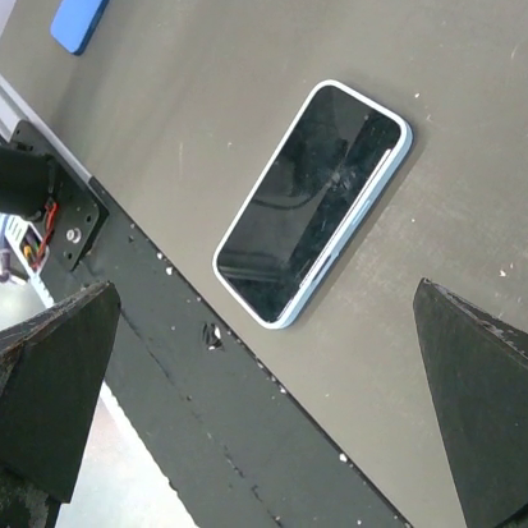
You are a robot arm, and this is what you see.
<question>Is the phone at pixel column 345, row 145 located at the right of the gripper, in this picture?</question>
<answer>yes</answer>
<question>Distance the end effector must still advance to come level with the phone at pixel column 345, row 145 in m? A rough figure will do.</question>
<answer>approx. 0.15 metres</answer>
